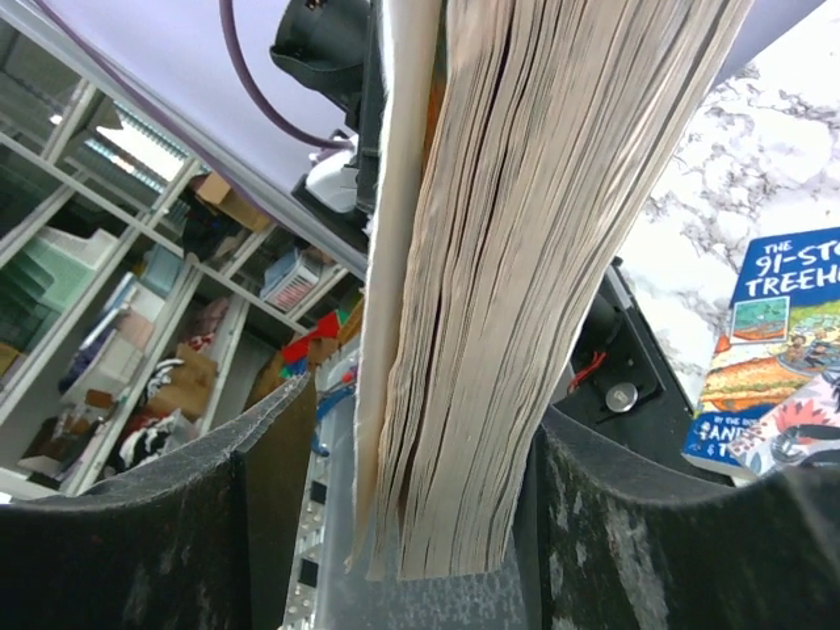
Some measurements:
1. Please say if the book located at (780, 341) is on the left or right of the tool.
Right
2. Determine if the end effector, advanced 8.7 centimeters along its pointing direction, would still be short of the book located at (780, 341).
Yes
